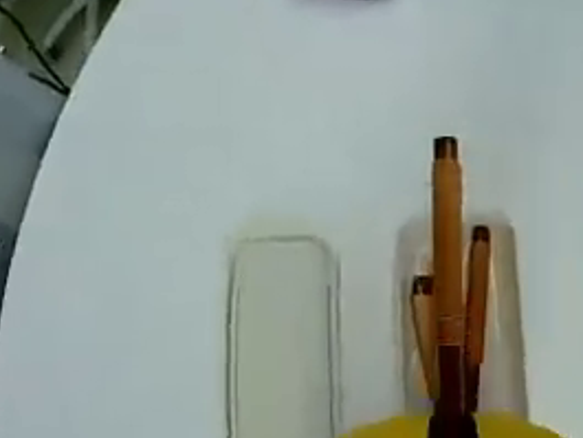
[request] How far off is the spot at pixel (174, 355) from whoever took this picture? Roughly is fine.
[reply] approx. 23 cm
[request] The spot at pixel (258, 157) farther than the spot at pixel (212, 421) by? Roughly is fine.
[reply] approx. 5 cm
[request] Camera-to-spot at pixel (269, 289) range? Roughly is fine.
[reply] approx. 22 cm
[request] Report the depth value at the spot at pixel (273, 34). Roughly is fine.
[reply] approx. 29 cm
